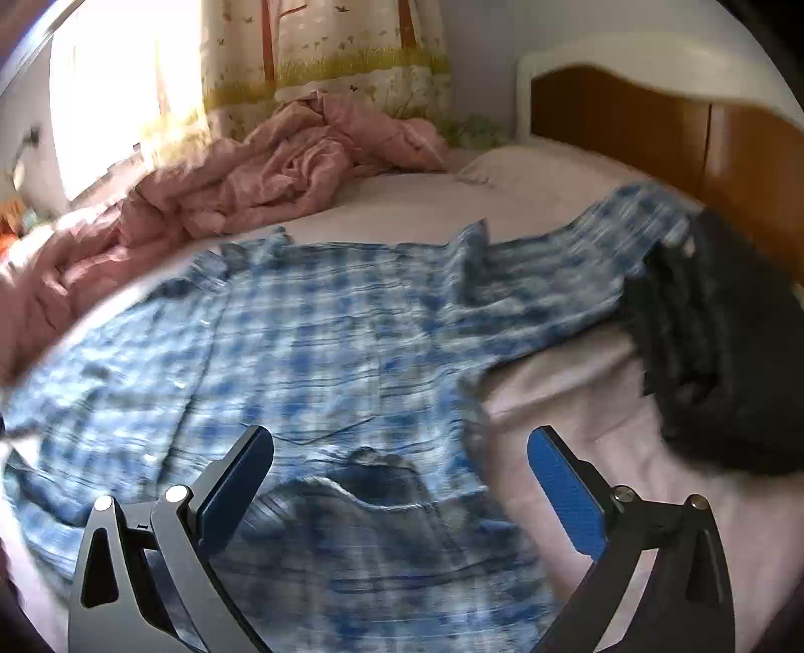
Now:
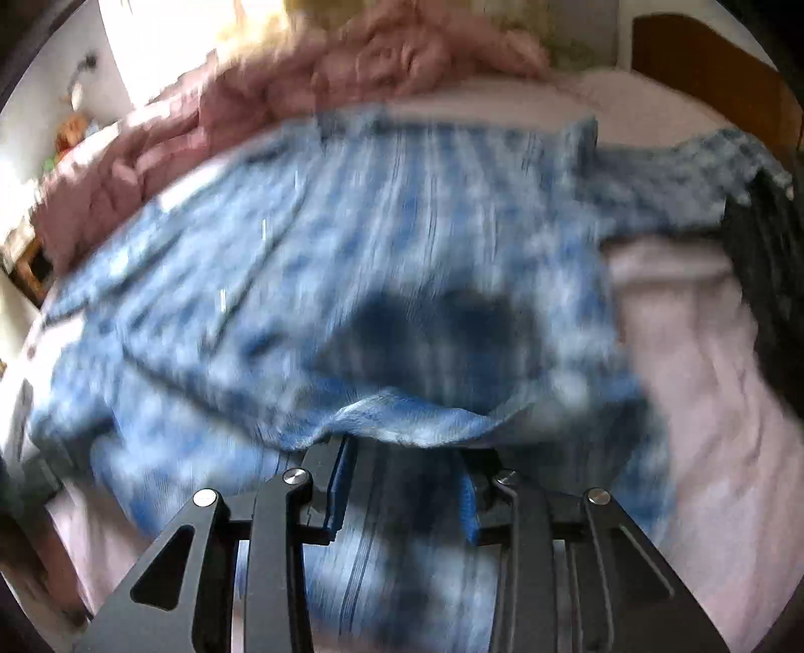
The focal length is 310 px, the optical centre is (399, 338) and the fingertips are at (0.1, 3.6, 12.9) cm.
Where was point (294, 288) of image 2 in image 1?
[210, 450]
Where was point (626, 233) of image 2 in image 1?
[511, 359]
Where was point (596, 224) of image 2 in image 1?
[476, 366]
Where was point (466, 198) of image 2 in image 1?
[354, 346]
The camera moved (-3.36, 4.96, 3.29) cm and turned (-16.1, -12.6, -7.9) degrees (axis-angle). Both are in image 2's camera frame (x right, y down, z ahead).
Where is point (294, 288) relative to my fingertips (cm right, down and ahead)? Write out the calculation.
Match in image 1: (210, 450)
Lens distortion: too large to triangulate
Depth ≈ 21.9 cm
Right of the camera ≈ -7.8 cm
Down from the camera ≈ -3.7 cm
Offset = (right, down, depth) − fingertips = (-7.8, -3.7, 21.9) − (0.1, 3.6, 12.9) = (-7.9, -7.3, 9.0) cm
Between the fingers? no
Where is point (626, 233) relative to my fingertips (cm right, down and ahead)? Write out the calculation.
Match in image 1: (511, 359)
Lens distortion: too large to triangulate
Depth ≈ 18.3 cm
Right of the camera ≈ 17.7 cm
Down from the camera ≈ -8.2 cm
Offset = (right, down, depth) − fingertips = (17.7, -8.2, 18.3) − (0.1, 3.6, 12.9) = (17.6, -11.8, 5.4) cm
Between the fingers? no
